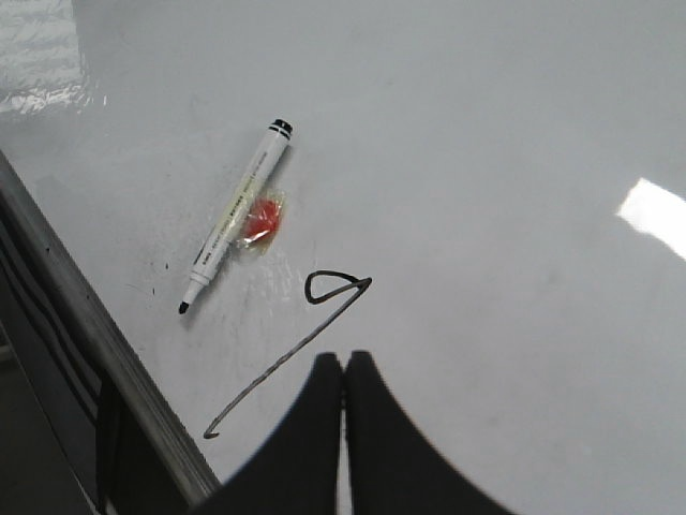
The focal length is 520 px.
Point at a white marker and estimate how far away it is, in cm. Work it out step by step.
Pixel: (274, 142)
Endpoints: (180, 313), (286, 122)
Size in pixels = sqrt((286 - 180)**2 + (313 - 122)**2) = 218 px
True size ~ 14.7 cm
Depth = focal length * true size / size in pixels = 520 * 14.7 / 218 = 35.1 cm
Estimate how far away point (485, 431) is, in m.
0.267
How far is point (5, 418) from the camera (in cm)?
107.9
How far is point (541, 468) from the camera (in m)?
0.252
